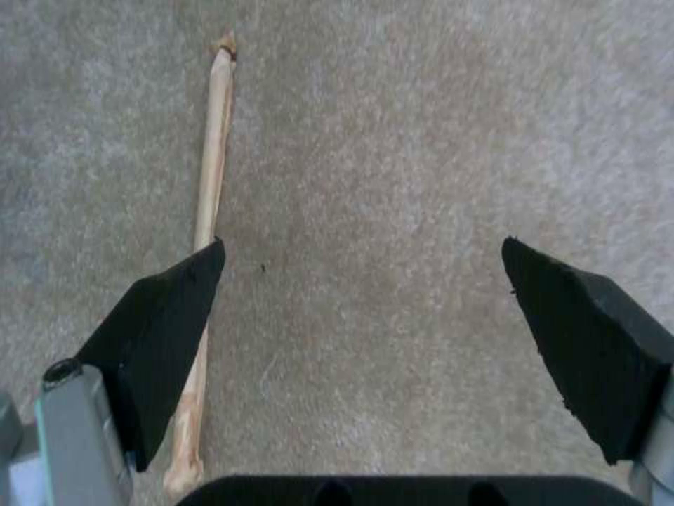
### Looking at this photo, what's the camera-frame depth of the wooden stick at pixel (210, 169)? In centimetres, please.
27 centimetres

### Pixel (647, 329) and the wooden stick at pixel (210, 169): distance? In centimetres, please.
27 centimetres

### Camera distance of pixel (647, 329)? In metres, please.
0.08 metres

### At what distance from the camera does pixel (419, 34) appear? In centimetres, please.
31 centimetres

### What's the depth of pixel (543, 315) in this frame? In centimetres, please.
10 centimetres

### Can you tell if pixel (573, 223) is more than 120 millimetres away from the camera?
Yes

